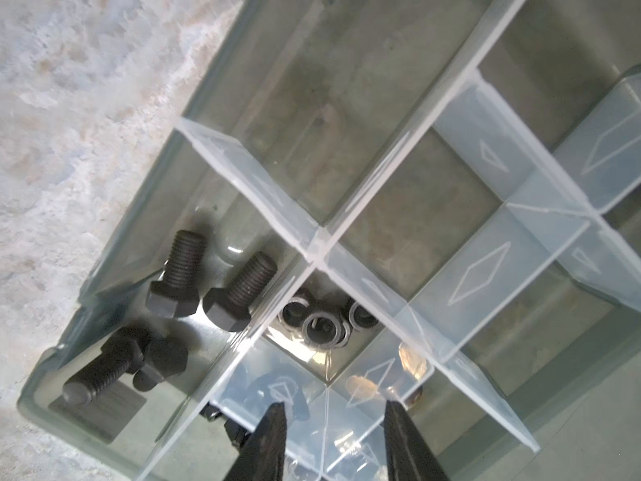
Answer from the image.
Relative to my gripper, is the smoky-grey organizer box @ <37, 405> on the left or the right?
left
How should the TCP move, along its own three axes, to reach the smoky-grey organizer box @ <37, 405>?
14.8 cm left, 3.5 cm down, 3.2 cm forward
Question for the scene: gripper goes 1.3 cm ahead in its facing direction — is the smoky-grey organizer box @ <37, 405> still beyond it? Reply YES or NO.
YES
